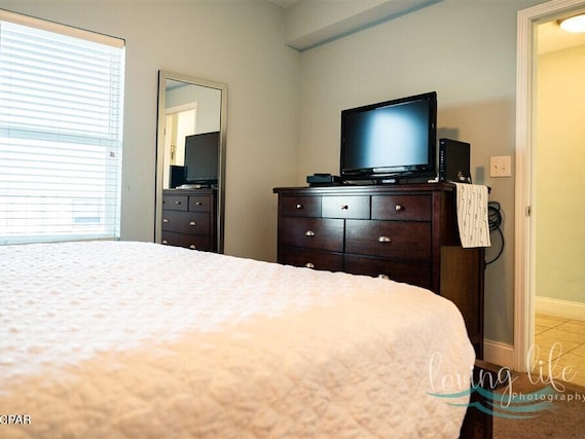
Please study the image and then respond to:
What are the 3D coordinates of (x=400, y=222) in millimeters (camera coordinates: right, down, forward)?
(585, 17, 2344)

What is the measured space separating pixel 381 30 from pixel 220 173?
1.61 m

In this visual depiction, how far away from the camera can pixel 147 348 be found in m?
0.59

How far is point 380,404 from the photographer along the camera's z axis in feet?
2.51

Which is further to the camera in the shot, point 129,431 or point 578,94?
point 578,94

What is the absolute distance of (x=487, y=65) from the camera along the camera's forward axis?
263 cm

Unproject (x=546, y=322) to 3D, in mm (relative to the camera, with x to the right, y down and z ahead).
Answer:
(2166, 877, 3703)

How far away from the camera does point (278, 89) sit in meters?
3.71

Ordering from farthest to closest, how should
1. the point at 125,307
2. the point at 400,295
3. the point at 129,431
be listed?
the point at 400,295 → the point at 125,307 → the point at 129,431

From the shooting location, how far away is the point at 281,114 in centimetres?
374

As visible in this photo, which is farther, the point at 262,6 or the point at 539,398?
the point at 262,6

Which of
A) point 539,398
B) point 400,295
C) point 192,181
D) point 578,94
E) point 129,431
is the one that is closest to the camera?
point 129,431

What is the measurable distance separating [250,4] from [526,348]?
312cm

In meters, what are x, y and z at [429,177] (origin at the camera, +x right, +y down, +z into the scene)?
(0.83, -0.26, 2.61)

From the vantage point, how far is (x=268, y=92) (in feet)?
12.0

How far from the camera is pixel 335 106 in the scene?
11.7 feet

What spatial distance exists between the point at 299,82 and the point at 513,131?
77.5 inches

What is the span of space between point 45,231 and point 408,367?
2412 mm

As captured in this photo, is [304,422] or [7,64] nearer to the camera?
[304,422]

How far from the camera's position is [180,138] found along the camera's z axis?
306 cm

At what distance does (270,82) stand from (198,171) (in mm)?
1074

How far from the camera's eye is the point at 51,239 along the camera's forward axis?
8.37 ft

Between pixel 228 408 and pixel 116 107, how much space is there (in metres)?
2.66
